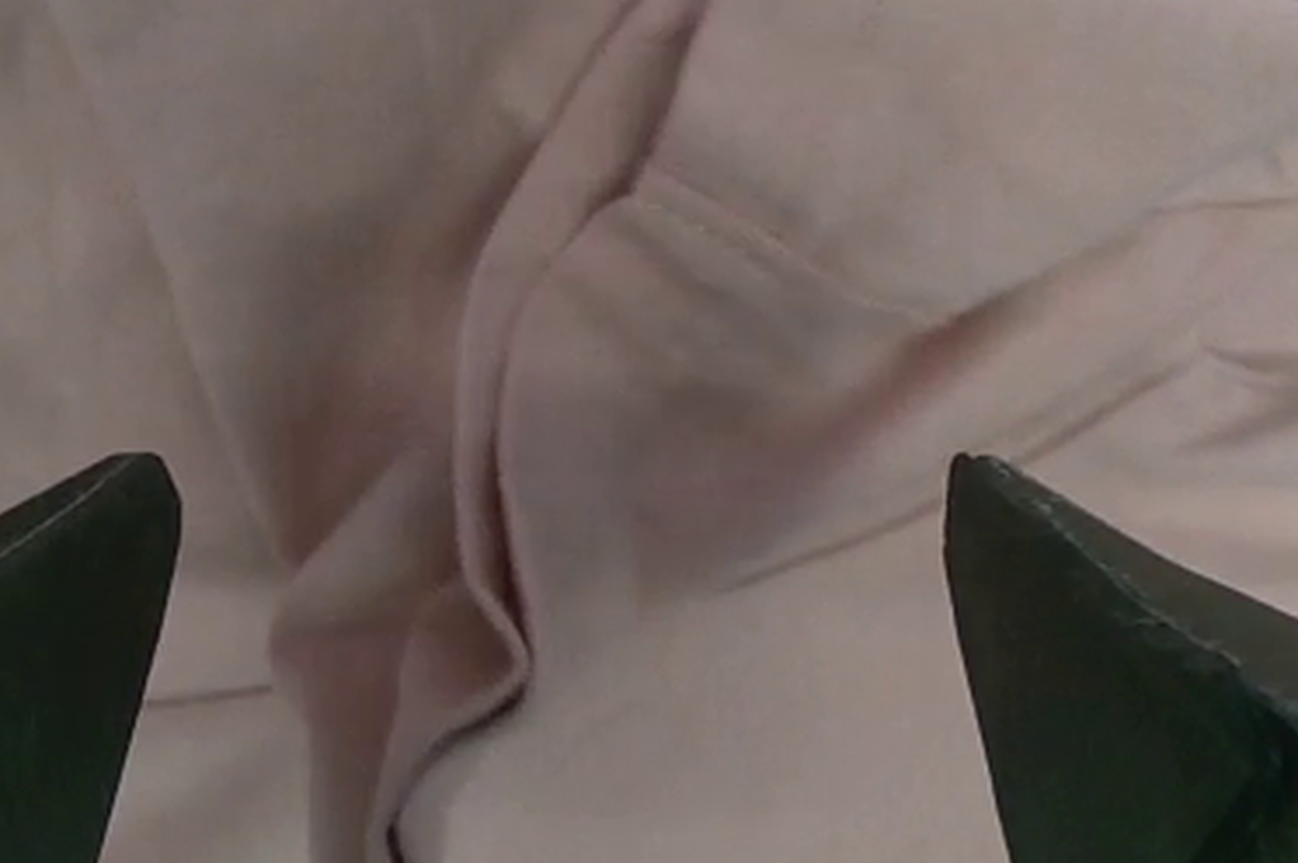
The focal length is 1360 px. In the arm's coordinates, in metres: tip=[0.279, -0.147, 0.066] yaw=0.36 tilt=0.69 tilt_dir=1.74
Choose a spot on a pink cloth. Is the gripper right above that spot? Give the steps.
Pink cloth: at (562, 1)
Where the gripper would land: (516, 386)
Offset right in the picture ≈ 0.007 m
Offset up in the picture ≈ 0.054 m
Picture right, in the arm's axes = (cos(yaw), sin(yaw)) = (cos(0.36), sin(0.36)) = (0.936, 0.352)
Picture up, in the arm's axes = (-sin(yaw), cos(yaw)) = (-0.352, 0.936)
Move = offset right * picture right + offset up * picture up = 0.007 * (0.936, 0.352) + 0.054 * (-0.352, 0.936) = (-0.012, 0.053) m
Target = tip + move = (0.279, -0.147) + (-0.012, 0.053) = (0.267, -0.094) m
Length of the move = sqrt((-0.012)^2 + 0.053^2) = 0.054 m
Lined up (within 0.02 m)? 0.054 >= 0.02, so no
